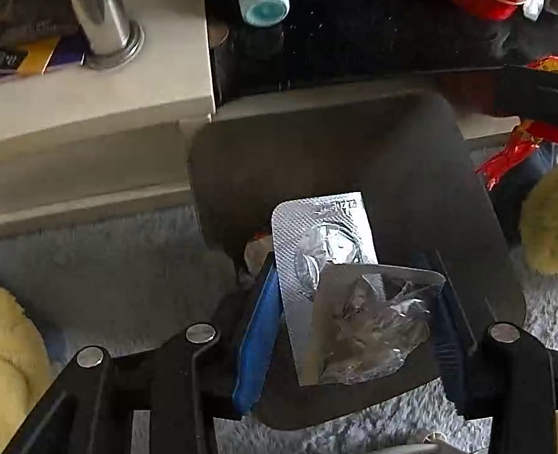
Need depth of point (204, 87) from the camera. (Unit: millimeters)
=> It's roughly 250 millimeters from the lens.
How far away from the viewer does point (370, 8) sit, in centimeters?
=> Roughly 28.9 centimeters.
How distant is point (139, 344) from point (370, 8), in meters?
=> My estimate is 0.426 meters.
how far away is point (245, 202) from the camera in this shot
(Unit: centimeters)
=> Estimated at 22.4 centimeters.
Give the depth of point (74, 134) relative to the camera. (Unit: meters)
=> Somewhere near 0.247 meters.
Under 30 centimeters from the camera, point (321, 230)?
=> Yes
